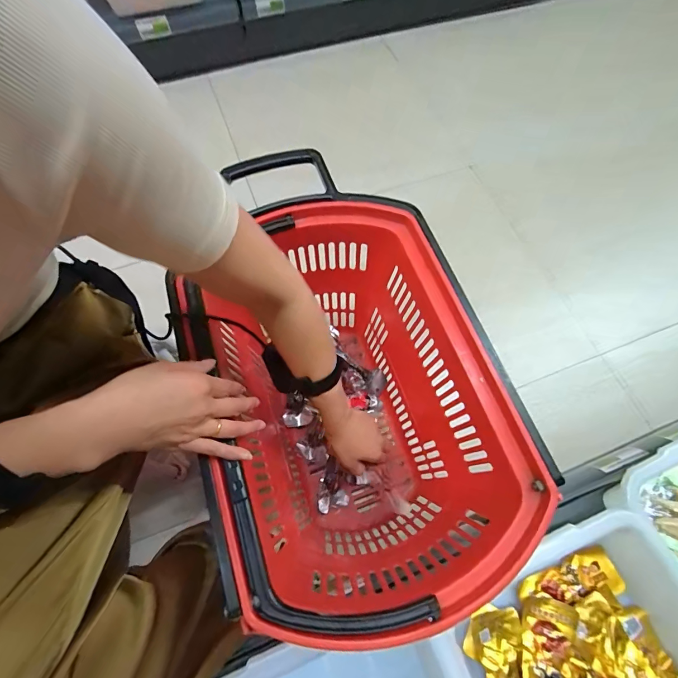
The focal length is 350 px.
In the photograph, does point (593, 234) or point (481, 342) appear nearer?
point (481, 342)

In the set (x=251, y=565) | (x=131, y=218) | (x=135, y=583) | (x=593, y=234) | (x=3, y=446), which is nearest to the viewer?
(x=131, y=218)

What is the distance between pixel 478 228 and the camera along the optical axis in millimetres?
1104

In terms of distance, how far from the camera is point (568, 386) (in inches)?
29.84

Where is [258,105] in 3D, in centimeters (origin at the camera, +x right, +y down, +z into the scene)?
(-27.0, -78.0, 118.6)

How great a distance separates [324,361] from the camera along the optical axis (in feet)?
1.35

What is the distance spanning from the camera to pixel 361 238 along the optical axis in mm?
512

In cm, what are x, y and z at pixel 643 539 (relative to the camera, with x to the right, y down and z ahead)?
(35.4, 23.4, 41.3)

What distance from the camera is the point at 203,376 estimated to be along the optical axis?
0.33 m

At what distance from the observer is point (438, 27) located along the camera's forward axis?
1066mm

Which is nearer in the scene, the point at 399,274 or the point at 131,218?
the point at 131,218

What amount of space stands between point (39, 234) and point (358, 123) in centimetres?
119.6

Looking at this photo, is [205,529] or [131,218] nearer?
[131,218]

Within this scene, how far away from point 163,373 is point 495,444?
352 millimetres

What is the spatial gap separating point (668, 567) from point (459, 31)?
1.32m

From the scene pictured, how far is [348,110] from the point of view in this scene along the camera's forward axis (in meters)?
1.14

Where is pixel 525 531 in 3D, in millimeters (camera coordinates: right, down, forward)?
(176, 181, 333)

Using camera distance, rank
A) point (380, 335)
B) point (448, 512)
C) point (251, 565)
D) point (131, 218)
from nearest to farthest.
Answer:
point (131, 218), point (251, 565), point (448, 512), point (380, 335)

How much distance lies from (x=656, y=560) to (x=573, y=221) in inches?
32.75

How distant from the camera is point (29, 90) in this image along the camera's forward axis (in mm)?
146

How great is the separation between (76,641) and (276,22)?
1.31 meters

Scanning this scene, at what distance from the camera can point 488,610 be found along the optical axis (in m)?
0.44

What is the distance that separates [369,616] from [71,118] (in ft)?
1.33
